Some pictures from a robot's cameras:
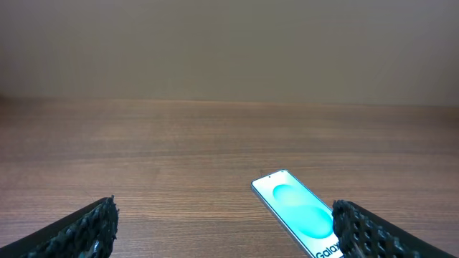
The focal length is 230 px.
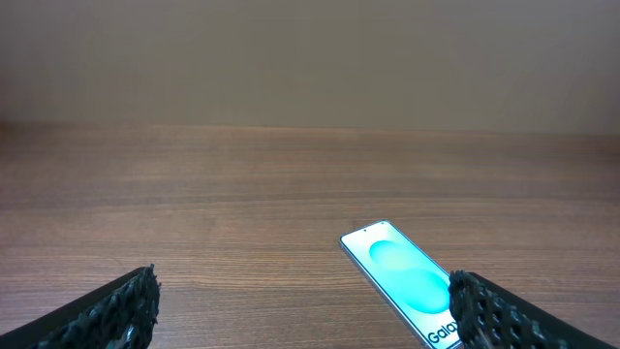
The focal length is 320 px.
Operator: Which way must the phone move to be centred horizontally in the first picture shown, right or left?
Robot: left
